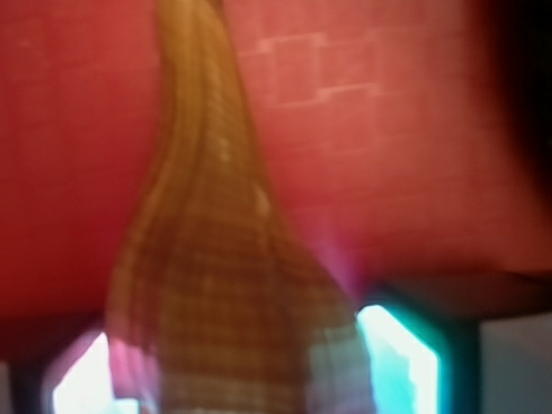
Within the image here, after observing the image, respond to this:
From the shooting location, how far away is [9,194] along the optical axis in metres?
0.06

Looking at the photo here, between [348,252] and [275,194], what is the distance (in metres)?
0.02

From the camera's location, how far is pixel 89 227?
59 mm

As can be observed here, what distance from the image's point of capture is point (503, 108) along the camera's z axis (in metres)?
0.06

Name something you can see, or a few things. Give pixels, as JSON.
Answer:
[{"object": "shell", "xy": [217, 256]}]

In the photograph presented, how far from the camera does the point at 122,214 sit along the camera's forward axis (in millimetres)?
59

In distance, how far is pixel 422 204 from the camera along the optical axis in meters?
0.06

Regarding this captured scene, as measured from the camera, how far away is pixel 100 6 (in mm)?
54

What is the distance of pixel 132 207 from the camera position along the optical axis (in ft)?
0.19

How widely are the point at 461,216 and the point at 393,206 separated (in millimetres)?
13

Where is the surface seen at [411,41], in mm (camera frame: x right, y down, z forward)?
(22, -27, 59)

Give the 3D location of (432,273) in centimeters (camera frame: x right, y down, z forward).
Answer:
(2.8, 1.2, 6.8)

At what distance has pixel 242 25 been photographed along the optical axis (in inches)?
2.23
